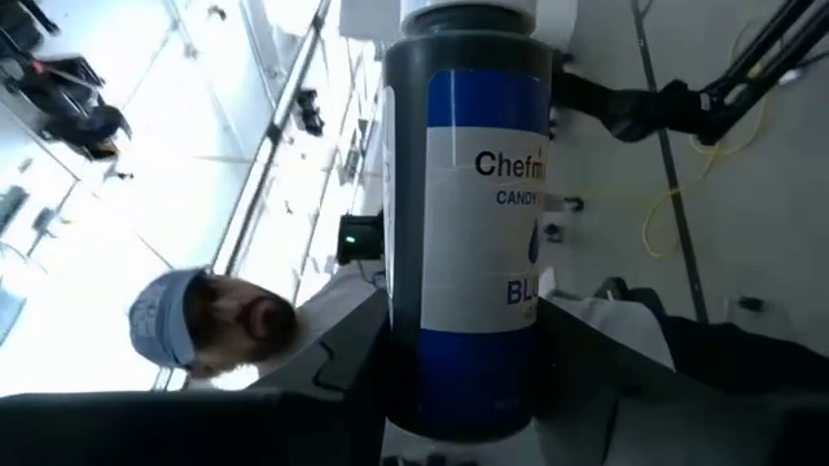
Input: The gripper tips — how far from the bottle, in millimeters?
Output: About 40 mm
